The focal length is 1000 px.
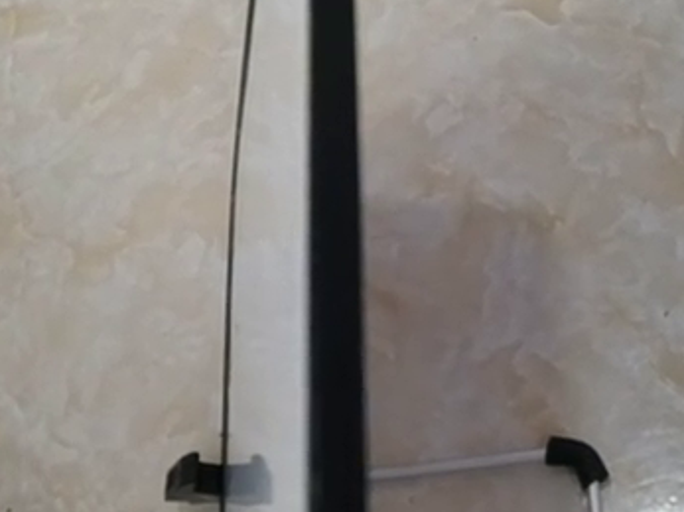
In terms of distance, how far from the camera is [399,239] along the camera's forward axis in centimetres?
43.7

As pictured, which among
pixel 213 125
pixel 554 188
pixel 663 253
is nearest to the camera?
pixel 663 253

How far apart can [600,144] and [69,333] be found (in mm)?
260

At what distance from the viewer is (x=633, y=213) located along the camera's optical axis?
1.336 feet

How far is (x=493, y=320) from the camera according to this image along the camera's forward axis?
40.6 cm

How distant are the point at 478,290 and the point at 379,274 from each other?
4.4 cm

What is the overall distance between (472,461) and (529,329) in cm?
5.8

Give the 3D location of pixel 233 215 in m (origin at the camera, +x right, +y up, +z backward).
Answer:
(-0.050, 0.019, -0.467)

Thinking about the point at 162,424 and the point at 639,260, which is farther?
the point at 162,424

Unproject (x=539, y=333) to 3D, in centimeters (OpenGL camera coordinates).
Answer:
(7.9, -3.1, -39.7)

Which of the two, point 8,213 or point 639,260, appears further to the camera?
point 8,213

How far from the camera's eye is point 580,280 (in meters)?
0.402

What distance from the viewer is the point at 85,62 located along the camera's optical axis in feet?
1.829

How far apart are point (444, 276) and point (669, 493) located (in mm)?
130

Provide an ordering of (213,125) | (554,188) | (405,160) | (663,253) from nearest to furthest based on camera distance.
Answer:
(663,253) → (554,188) → (405,160) → (213,125)

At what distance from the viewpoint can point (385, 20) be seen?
1.632ft

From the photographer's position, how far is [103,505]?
42.4cm

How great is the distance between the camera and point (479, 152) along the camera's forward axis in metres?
0.445

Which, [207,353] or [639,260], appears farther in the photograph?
[207,353]

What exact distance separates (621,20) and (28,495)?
1.145ft

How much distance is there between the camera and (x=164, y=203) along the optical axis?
19.26 inches

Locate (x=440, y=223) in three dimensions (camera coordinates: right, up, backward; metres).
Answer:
(0.043, 0.014, -0.435)

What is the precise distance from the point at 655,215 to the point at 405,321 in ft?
0.369
